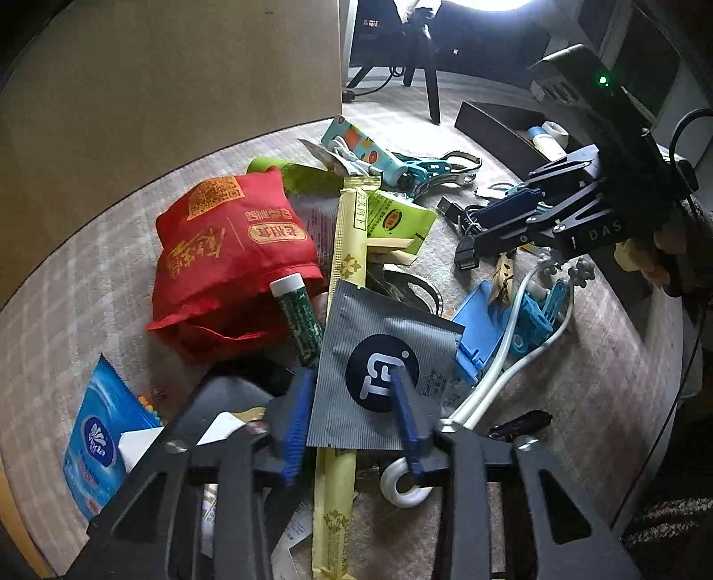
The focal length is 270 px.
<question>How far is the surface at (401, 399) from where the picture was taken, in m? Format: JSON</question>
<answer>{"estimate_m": 0.093}</answer>
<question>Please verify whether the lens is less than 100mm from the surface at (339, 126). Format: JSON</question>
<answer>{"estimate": false}</answer>
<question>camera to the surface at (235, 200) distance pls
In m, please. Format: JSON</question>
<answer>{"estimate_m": 0.133}</answer>
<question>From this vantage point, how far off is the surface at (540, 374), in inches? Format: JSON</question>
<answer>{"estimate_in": 6.4}</answer>
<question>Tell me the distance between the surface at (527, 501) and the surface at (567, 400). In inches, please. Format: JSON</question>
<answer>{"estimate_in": 6.7}</answer>
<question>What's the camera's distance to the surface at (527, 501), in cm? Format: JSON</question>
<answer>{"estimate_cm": 4.2}</answer>
